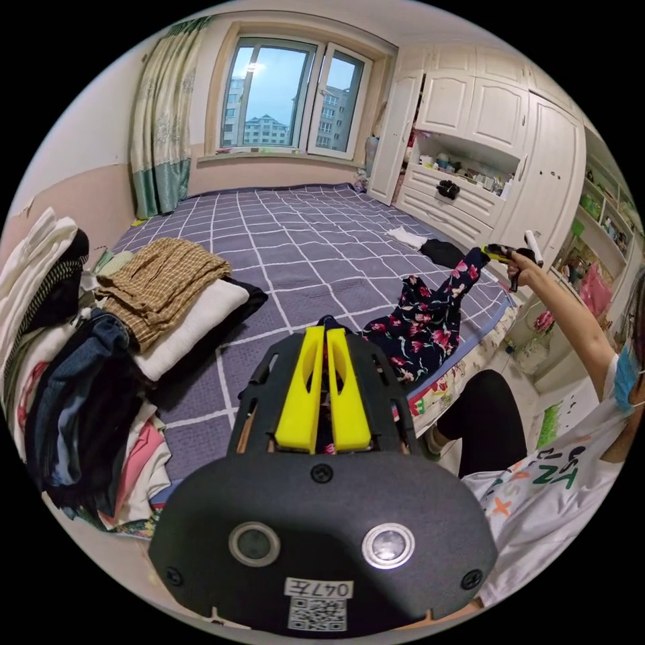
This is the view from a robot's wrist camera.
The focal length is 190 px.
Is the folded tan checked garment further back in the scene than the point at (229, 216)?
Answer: No
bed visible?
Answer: Yes
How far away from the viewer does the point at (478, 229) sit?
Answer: Around 980 millimeters.
